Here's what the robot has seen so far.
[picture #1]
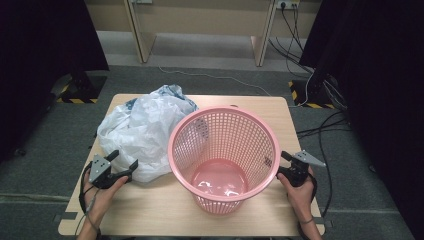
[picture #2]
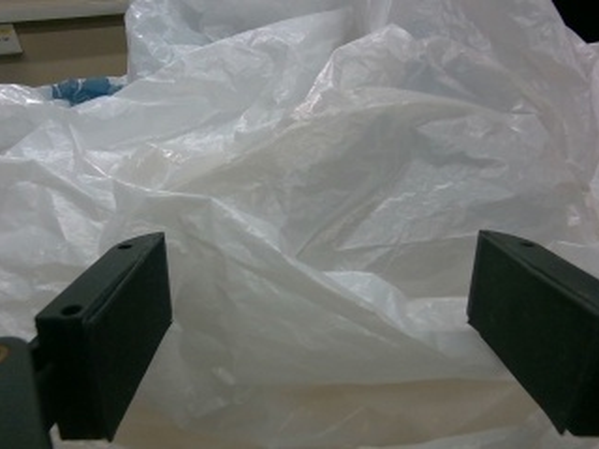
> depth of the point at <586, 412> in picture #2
Approximately 0.07 m
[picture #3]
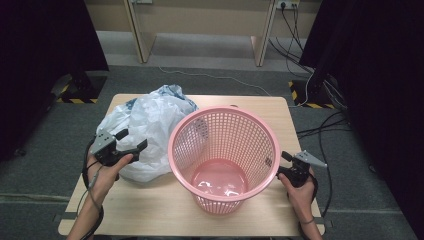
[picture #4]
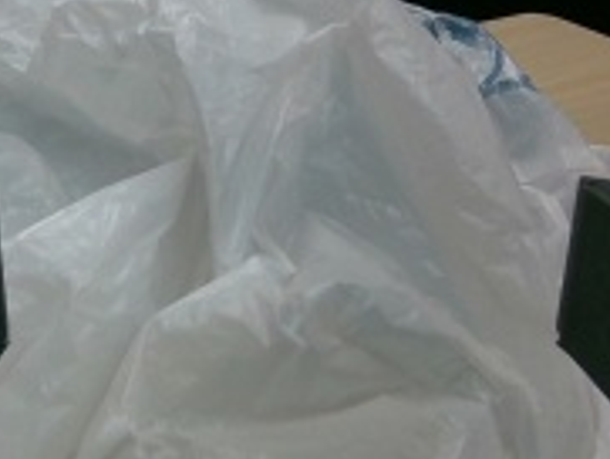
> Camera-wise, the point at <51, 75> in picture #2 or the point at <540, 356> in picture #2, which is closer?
The point at <540, 356> in picture #2
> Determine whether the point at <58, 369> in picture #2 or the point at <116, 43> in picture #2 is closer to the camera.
The point at <58, 369> in picture #2
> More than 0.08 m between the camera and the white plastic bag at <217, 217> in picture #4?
Yes
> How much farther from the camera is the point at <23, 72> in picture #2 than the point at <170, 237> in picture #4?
1.11 m
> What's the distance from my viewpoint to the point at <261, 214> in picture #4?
Approximately 0.15 m
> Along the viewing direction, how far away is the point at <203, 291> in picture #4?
Approximately 0.14 m
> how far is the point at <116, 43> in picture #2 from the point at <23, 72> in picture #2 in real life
Approximately 0.31 m
